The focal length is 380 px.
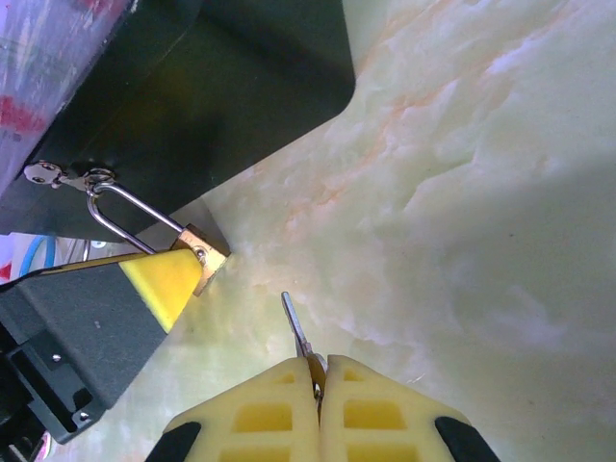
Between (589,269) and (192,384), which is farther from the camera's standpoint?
(192,384)

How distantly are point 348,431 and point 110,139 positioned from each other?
14.3 cm

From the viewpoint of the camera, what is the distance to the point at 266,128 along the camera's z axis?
159 millimetres

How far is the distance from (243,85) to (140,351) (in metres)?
0.111

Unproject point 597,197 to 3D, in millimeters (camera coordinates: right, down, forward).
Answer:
(72, -9, 93)

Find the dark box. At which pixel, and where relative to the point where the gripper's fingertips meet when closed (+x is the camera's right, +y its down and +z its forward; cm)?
[222, 87], offset (-3.2, -8.6, 3.6)

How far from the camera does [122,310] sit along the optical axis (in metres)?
0.148

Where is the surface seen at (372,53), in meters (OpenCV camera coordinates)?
(0.025, -0.071, 0.148)

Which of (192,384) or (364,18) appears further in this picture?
(192,384)

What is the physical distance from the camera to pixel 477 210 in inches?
4.45

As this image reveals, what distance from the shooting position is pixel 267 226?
0.178 metres

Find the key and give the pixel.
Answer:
[298, 333]

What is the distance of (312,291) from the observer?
0.154 m

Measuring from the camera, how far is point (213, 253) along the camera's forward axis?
18.5 cm

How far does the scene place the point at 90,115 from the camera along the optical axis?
13.4 centimetres

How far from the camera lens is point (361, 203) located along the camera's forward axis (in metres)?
0.142

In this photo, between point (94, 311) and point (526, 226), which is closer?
point (526, 226)

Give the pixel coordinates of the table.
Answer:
(462,192)

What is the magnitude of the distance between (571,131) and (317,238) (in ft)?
0.304

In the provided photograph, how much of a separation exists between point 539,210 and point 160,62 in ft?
0.389
